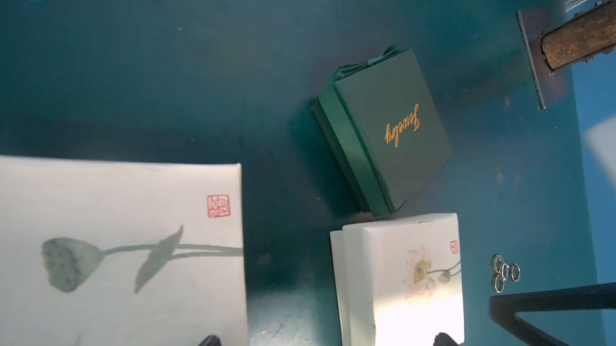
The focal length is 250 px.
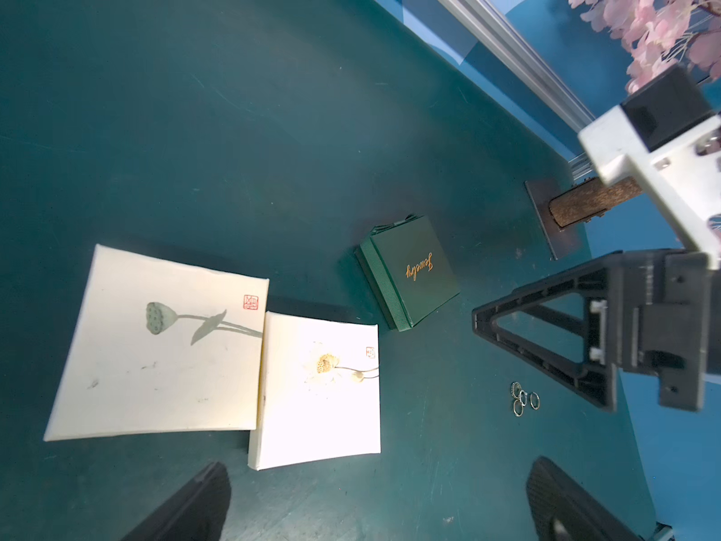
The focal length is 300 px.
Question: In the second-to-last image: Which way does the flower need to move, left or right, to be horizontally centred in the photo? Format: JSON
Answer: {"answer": "left"}

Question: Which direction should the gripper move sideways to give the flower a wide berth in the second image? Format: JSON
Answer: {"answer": "right"}

